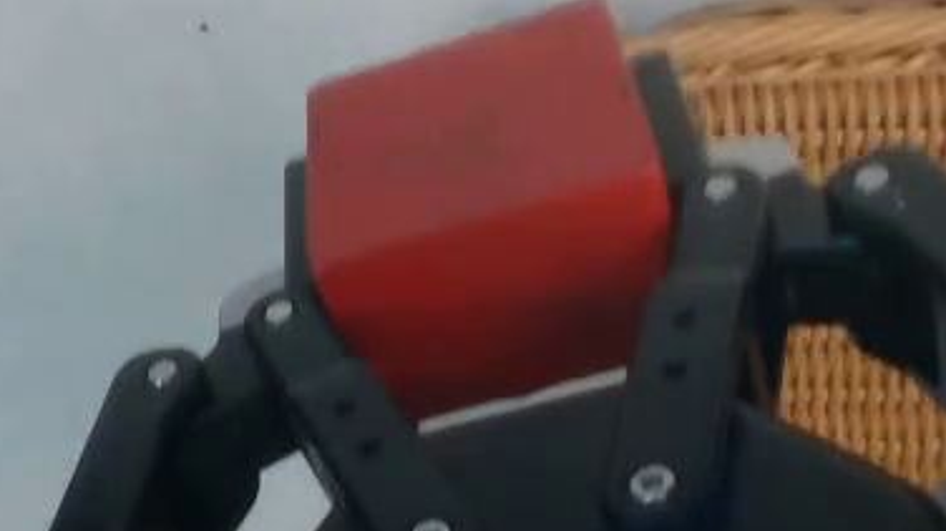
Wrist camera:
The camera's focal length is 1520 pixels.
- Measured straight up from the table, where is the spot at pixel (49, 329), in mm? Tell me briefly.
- Its height is 0 millimetres.
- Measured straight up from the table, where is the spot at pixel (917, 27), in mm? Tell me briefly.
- It's 61 millimetres up.
